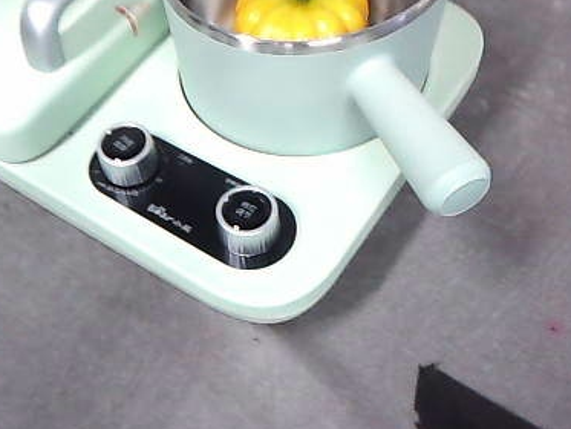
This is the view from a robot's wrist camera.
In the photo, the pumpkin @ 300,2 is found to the right of the gripper.
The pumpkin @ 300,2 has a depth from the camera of 387 mm.
